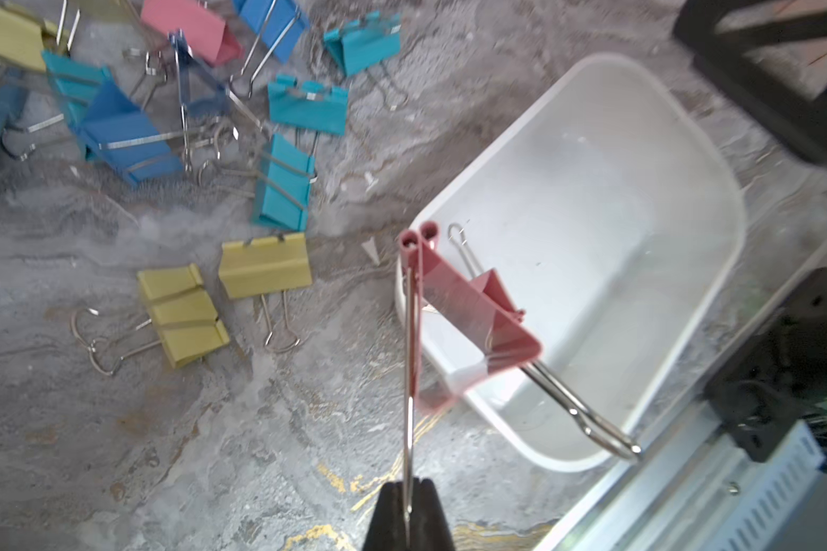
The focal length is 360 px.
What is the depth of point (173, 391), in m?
0.207
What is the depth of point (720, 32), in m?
0.135
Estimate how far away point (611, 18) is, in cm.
34.0
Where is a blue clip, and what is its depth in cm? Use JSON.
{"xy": [308, 105], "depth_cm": 23.6}
